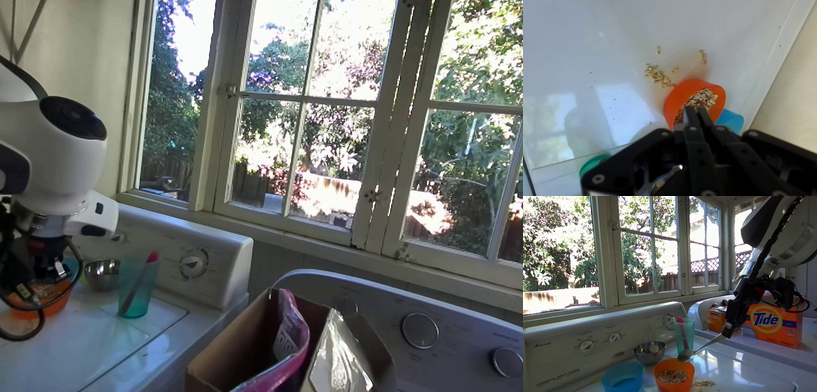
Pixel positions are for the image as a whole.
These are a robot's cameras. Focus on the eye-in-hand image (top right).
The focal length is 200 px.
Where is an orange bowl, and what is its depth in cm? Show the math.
Pixel: (673, 100)
Edges: (663, 107), (725, 96)
Size in pixels = √((725 − 663)² + (107 − 96)²) = 63 px
Real size ≈ 11.4 cm
Distance = focal length × real size / size in pixels = 200 × 11.4 / 63 = 36.2 cm
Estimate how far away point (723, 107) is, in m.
0.373
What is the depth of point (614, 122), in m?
0.314
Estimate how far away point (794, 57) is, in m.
0.546
